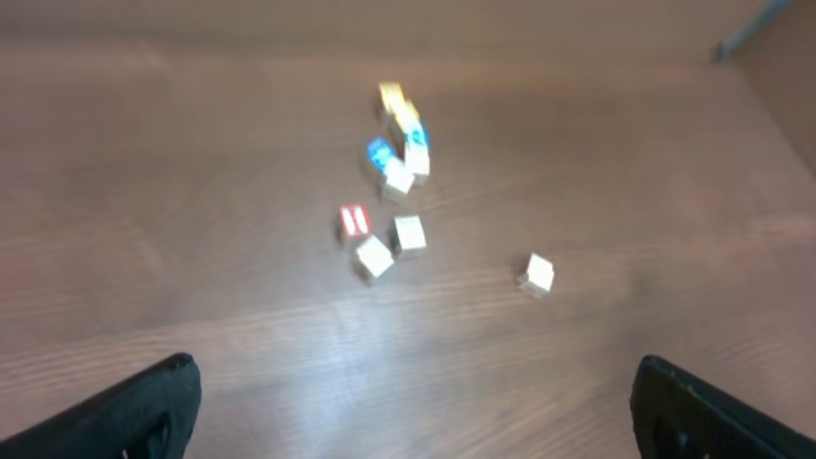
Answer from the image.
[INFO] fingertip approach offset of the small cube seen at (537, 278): 35.4 centimetres
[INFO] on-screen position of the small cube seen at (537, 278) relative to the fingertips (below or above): above
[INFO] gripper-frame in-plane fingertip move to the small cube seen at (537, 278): 15.5 centimetres right and 20.1 centimetres down
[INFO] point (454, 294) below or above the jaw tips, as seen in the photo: above
